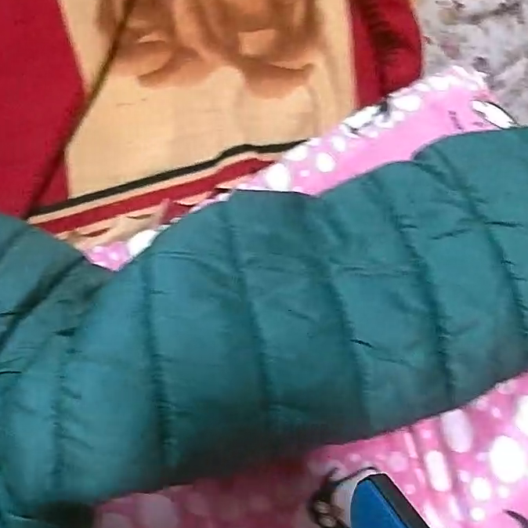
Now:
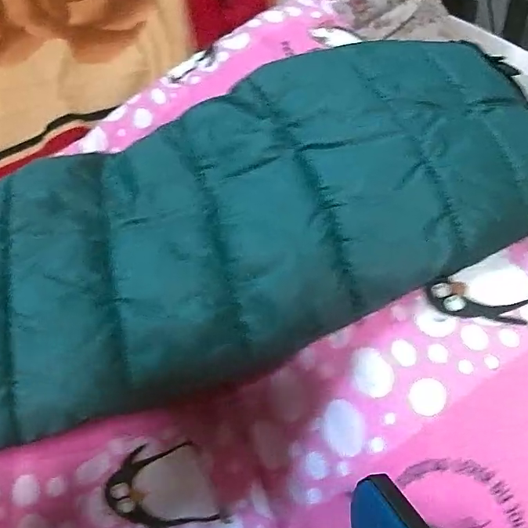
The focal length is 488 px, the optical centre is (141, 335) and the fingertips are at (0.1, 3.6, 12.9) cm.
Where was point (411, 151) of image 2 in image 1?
out of view
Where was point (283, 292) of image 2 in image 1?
[480, 348]
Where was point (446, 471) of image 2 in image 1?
out of view
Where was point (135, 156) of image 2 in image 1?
[336, 204]
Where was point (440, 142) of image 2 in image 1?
out of view
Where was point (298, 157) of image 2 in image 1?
[486, 231]
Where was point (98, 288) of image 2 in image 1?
[337, 329]
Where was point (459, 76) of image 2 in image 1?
out of view
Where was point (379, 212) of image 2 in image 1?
out of view
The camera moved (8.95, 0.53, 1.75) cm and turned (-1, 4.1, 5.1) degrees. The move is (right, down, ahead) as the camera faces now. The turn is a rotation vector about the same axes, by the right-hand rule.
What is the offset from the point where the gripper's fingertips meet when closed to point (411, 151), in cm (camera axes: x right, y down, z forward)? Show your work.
Match in image 1: out of view, so can't triangulate
Depth ~ 17.4 cm
Right of the camera ~ 11.5 cm
Down from the camera ~ -7.9 cm
Offset = (right, down, depth) - fingertips = (11.5, -7.9, 17.4) - (0.1, 3.6, 12.9) = (11.4, -11.5, 4.5) cm
If I closed now, would that point be between the fingertips? no
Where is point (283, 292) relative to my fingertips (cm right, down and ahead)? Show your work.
Match in image 1: (480, 348)
Lens distortion: too large to triangulate
Depth ~ 17.9 cm
Right of the camera ~ 5.4 cm
Down from the camera ~ -1.6 cm
Offset = (right, down, depth) - fingertips = (5.4, -1.6, 17.9) - (0.1, 3.6, 12.9) = (5.3, -5.2, 5.0) cm
If I closed now, would that point be between the fingertips? no
